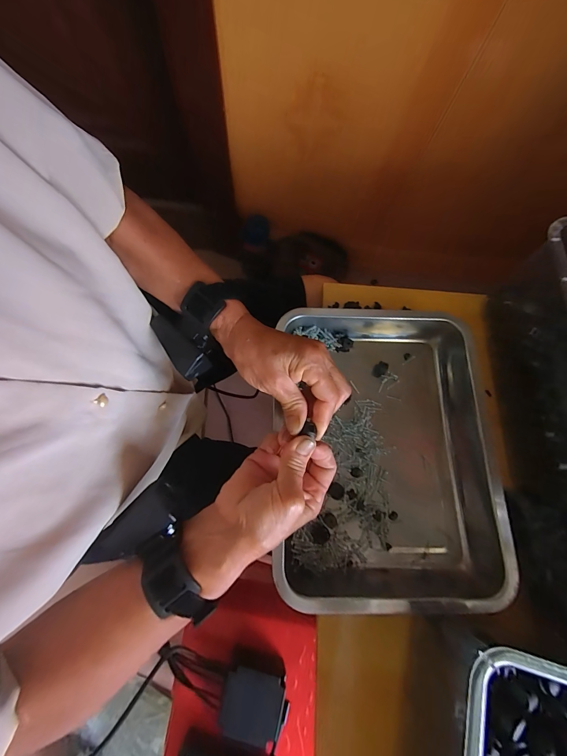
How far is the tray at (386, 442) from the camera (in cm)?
38.3
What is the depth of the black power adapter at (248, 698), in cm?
44.0
